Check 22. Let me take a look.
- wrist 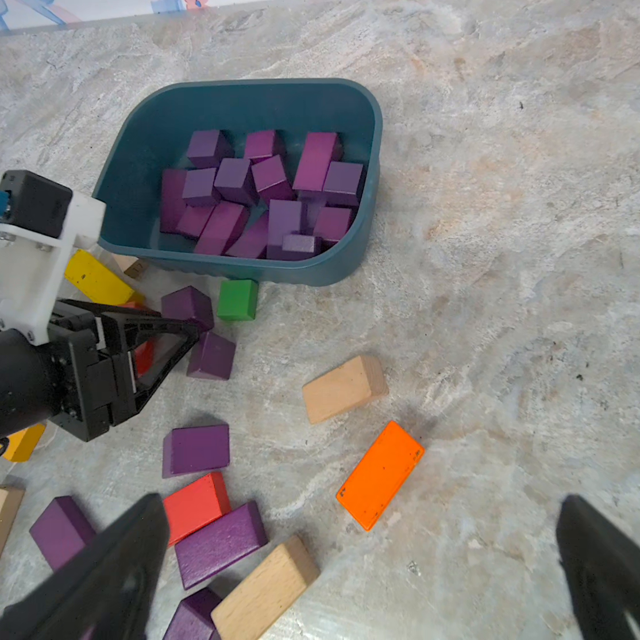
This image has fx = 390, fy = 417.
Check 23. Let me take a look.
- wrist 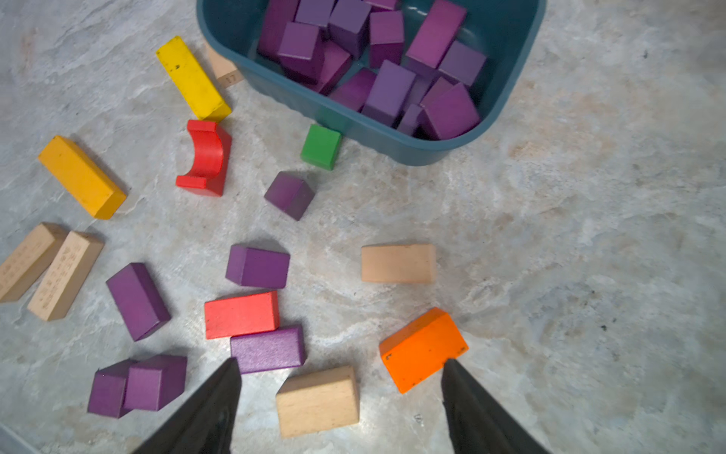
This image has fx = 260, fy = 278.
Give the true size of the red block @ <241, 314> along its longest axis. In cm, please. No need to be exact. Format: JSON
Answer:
{"answer_cm": 6}
